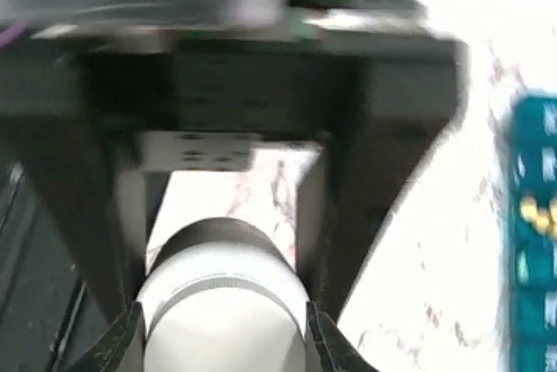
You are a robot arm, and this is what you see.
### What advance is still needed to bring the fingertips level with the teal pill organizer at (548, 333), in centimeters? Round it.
About 10 cm.

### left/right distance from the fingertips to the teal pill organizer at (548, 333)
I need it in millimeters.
Roughly 175 mm to the right.

